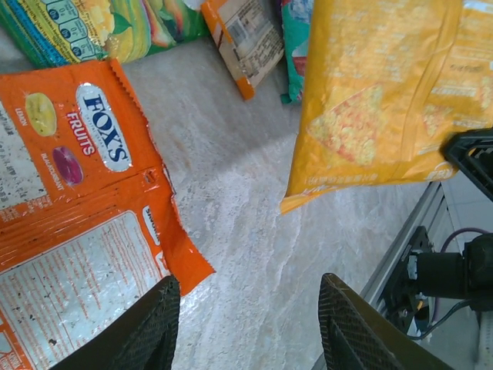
If a tag for the gripper must sit beside it facing the green packet at column 58, row 32, should it go on the gripper's right or left side?
left
If the image were displayed upside down on a monitor, which of the orange packet at column 93, row 234 or the green packet at column 58, row 32 would a viewer see further up the screen?
the orange packet
To keep the green packet at column 58, row 32 in view, which half of the photo should you cover, the right or left?
right
Sweeping upward from the bottom border of the picture, would the green packet at column 58, row 32 be reached before the orange packet at column 93, row 234?
no
